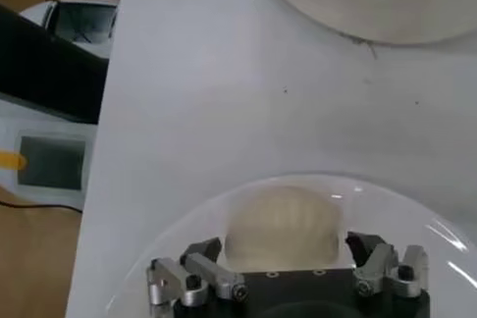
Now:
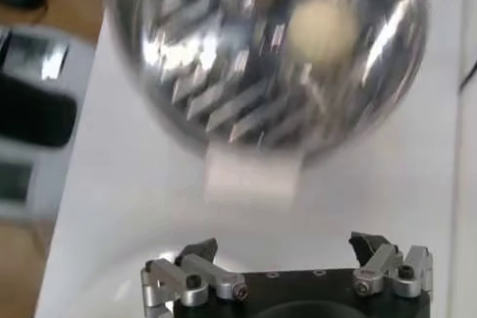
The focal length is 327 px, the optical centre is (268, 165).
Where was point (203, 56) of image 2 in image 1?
out of view
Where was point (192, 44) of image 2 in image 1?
out of view
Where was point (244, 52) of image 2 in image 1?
out of view
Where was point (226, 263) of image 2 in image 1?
[383, 204]
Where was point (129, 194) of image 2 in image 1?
[205, 98]
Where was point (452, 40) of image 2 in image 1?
out of view
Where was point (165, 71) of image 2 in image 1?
out of view
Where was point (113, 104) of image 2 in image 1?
out of view
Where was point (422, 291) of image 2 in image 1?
on the gripper
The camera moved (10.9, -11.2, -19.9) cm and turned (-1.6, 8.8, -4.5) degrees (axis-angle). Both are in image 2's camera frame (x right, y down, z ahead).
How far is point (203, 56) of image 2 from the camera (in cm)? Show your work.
Same point in image 1: out of view, so can't triangulate
Estimated depth ~ 34.9 cm
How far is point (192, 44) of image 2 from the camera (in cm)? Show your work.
Same point in image 1: out of view, so can't triangulate
Estimated depth ~ 34.9 cm
